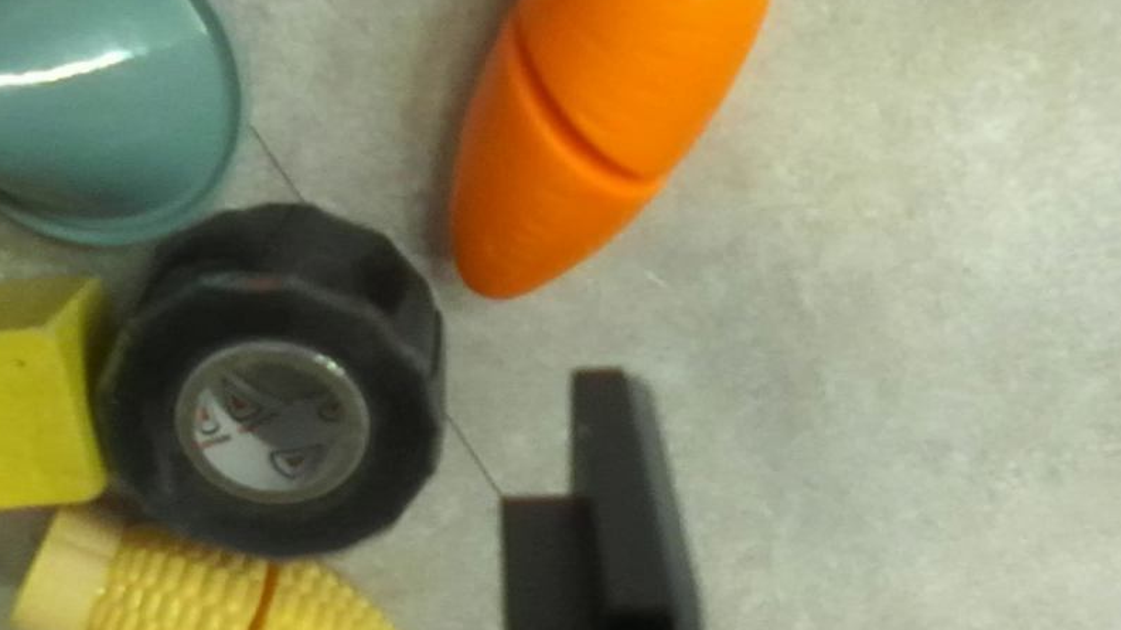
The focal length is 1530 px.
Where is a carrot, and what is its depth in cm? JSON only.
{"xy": [639, 12], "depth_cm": 21.2}
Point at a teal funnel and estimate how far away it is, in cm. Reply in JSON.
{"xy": [54, 87], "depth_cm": 22.0}
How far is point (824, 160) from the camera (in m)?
0.26
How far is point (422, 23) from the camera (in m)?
0.24
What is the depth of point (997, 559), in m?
0.30
